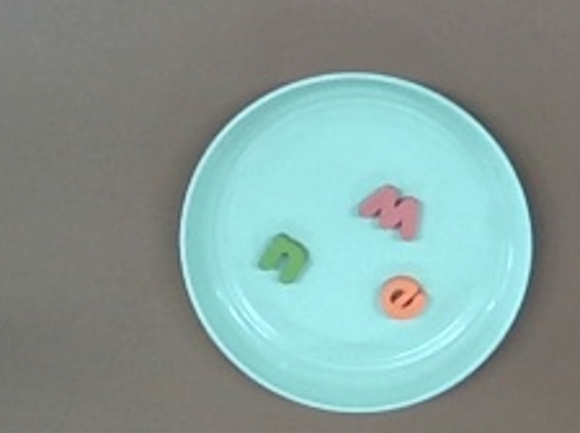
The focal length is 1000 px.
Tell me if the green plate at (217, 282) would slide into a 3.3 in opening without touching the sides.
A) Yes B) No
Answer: B
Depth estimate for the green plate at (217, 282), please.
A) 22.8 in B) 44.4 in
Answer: A
